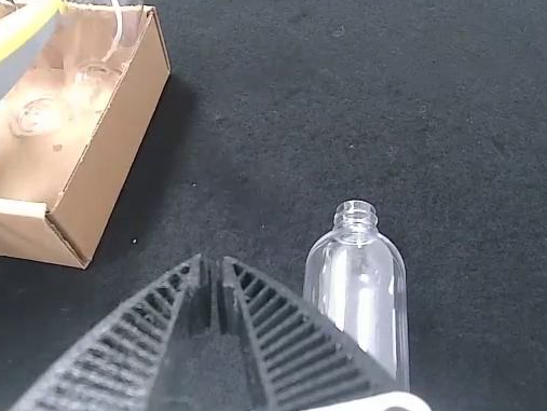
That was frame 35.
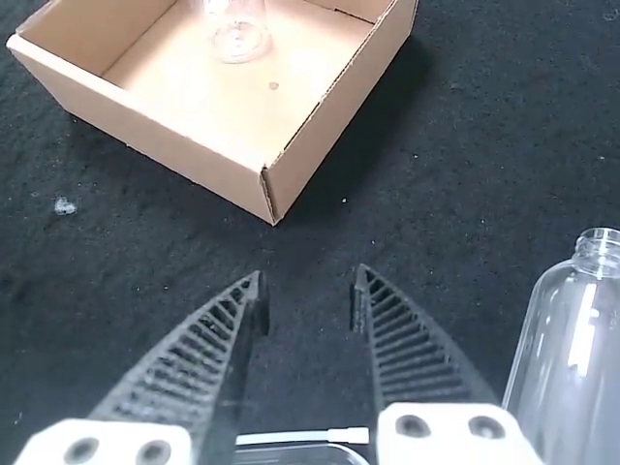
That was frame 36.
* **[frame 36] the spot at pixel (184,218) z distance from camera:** 23.3 cm
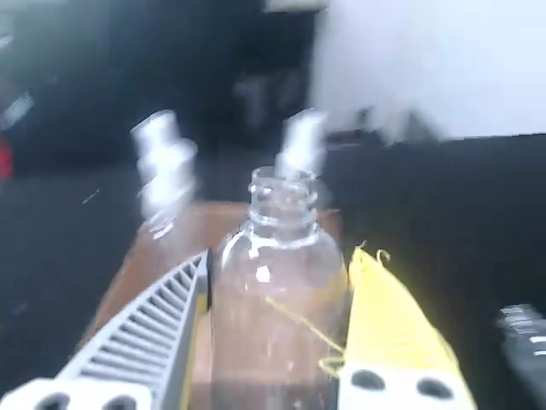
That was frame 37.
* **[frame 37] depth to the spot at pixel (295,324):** 10.7 cm
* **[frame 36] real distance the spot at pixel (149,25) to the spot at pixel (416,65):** 17.0 cm
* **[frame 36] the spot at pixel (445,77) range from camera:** 26.1 cm
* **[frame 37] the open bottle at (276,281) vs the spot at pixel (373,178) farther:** the spot at pixel (373,178)
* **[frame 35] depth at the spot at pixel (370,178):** 26.9 cm
